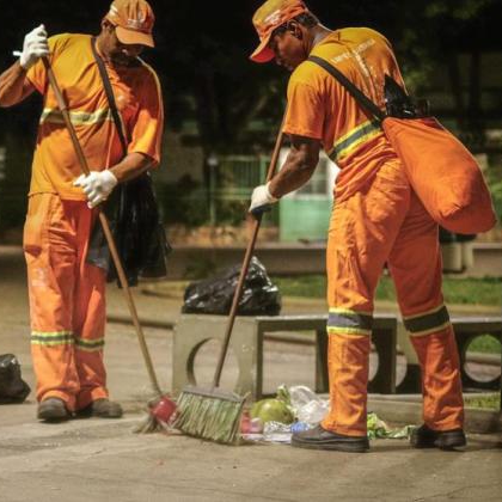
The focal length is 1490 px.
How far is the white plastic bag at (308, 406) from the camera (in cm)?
771.5
